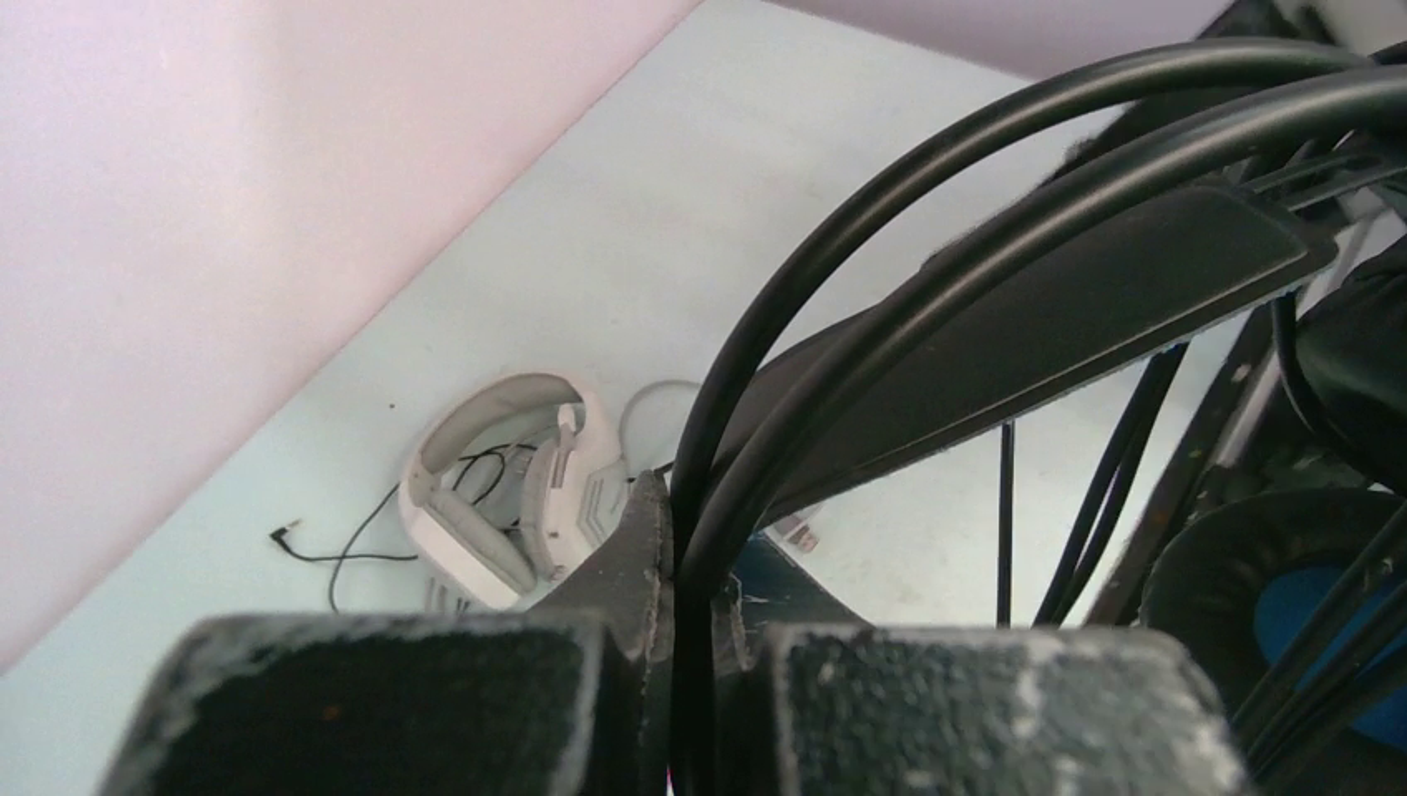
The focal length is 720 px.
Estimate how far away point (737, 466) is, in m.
0.09
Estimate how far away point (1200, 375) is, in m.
0.57
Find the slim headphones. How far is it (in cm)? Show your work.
Location: (573, 481)
Edge pixels: (420, 551), (612, 423)
Span in the image = √((612 - 420)² + (551 - 423)²) = 231 px
Real span ≈ 16.9 cm
Depth = focal length × real span / span in the image = 720 × 16.9 / 231 = 52.7 cm
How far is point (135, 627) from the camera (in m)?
0.62
